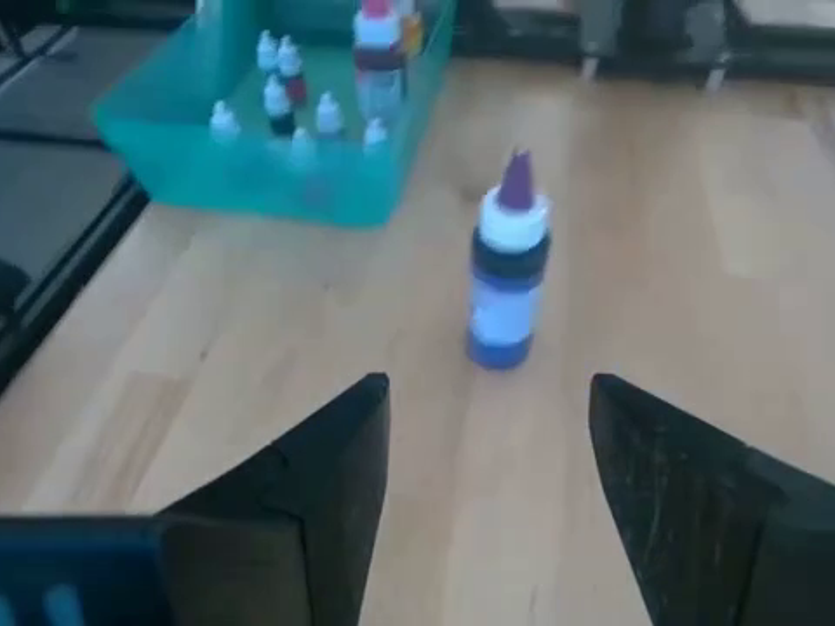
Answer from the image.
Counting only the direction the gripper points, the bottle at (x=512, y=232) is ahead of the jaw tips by 0.137 metres.
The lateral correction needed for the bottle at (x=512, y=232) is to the right.
